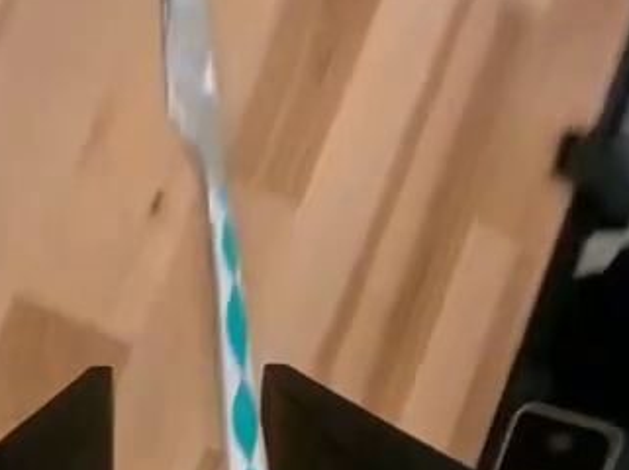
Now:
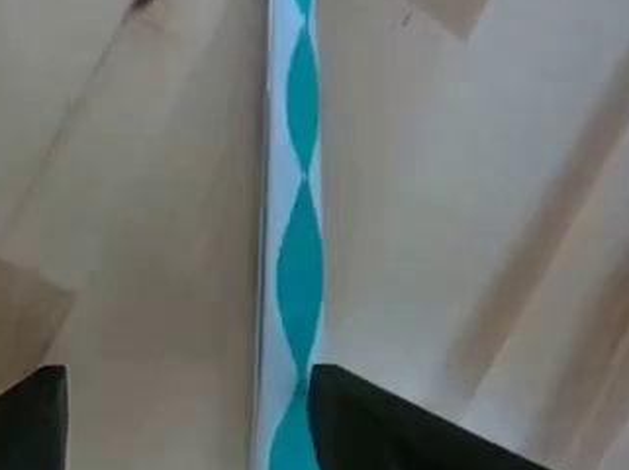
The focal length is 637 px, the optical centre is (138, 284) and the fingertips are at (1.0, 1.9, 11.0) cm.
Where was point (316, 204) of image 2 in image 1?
[241, 290]
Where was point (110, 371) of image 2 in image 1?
[149, 381]
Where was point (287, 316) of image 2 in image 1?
[232, 341]
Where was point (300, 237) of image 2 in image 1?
[235, 305]
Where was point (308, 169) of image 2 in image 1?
[235, 274]
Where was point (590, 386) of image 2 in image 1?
[393, 358]
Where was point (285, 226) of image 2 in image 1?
[227, 301]
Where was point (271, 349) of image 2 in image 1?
[226, 358]
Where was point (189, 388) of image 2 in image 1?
[186, 387]
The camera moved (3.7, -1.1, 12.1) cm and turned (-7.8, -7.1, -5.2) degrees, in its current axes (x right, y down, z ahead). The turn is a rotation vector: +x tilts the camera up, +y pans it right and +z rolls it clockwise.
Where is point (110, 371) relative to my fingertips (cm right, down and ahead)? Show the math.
Same point in image 1: (149, 381)
Lens distortion: small
Without the rotation = (149, 381) rotated by (7.8, 7.1, 5.2) degrees = (223, 298)
Shift in x = 223 - 110 = 113 px
Pixels from centre = 223 - 138 = 85 px
Depth = (focal length * move right - pixels from centre * move ahead) / shift = (637 * 3.7 - 85 * 12.1) / 113 = (2356.9 - 1028.5) / 113 = 1328.4 / 113 = 11.8 cm
Right of the camera = (x - centre x) * depth / focal length = (110 - 138) * 11.8 / 637 = -0.5 cm
Down from the camera = (y - centre y) * depth / focal length = (371 - 284) * 11.8 / 637 = 1.6 cm
From the fingertips = (right, down, depth) - fingertips = (-0.5, 1.6, 11.8) - (1.0, 1.9, 11.0) = (-1.5, -0.3, 0.8) cm
Would the fingertips close on that exact spot? maybe
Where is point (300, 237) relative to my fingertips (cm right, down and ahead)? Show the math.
Same point in image 1: (235, 305)
Lens distortion: small, but there's too little parallax to triangulate reliably
Depth by eye ≈ 11.1 cm
Right of the camera = (x - centre x) * depth / focal length = (300 - 138) * 11.1 / 637 = 2.8 cm
Down from the camera = (y - centre y) * depth / focal length = (237 - 284) * 11.1 / 637 = -0.8 cm
From the fingertips = (right, down, depth) - fingertips = (2.8, -0.8, 11.1) - (1.0, 1.9, 11.0) = (1.8, -2.7, 0.1) cm
Would the fingertips close on that exact spot? no
